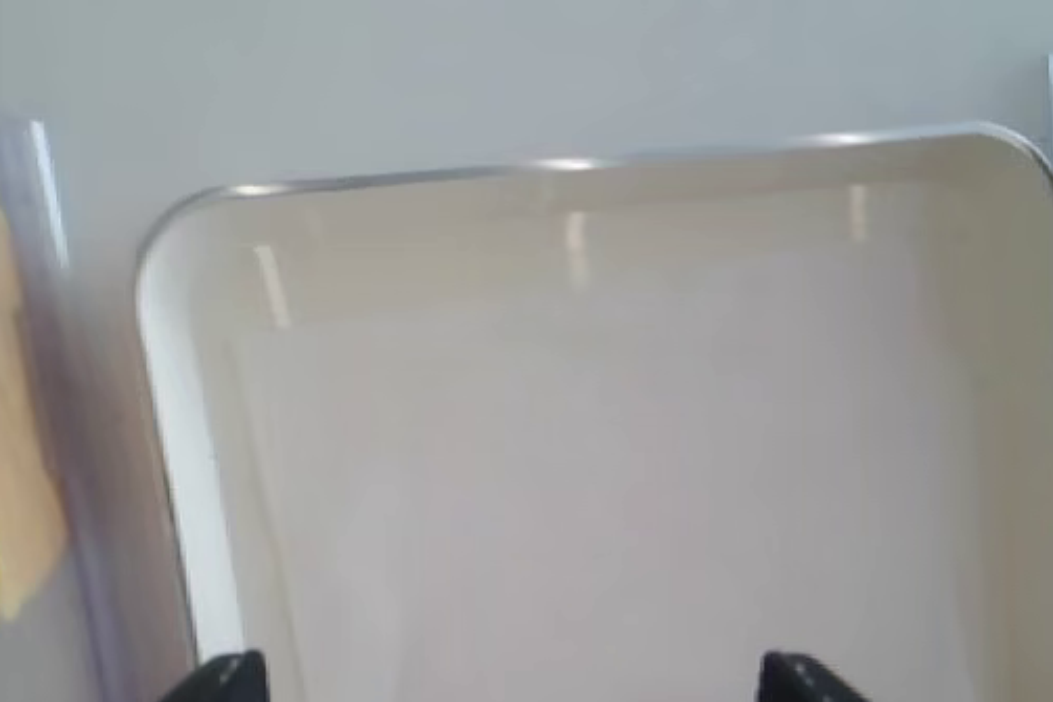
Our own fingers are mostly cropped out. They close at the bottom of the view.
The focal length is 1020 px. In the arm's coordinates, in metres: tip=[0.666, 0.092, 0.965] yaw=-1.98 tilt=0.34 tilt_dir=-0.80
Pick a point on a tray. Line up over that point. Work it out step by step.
Tray: pixel (543, 441)
Where the gripper would land: (422, 522)
Gap right in the image ≈ 0.036 m
Gap up in the image ≈ 0.023 m
Image right, in the arm's axes = (cos(yaw), sin(yaw)) = (cos(-1.98), sin(-1.98)) = (-0.398, -0.917)
Image up, in the arm's axes = (-sin(yaw), cos(yaw)) = (0.917, -0.398)
Move = gap right × image right + gap up × image up = 0.036 × (-0.398, -0.917) + 0.023 × (0.917, -0.398) = (0.007, -0.042) m
Target = tip + move = (0.666, 0.092) + (0.007, -0.042) = (0.673, 0.050) m
Distance to move = √(0.007² + (-0.042)²) = 0.043 m
Lined up before moving (within 0.02 m)? 0.043 ≥ 0.02, so no
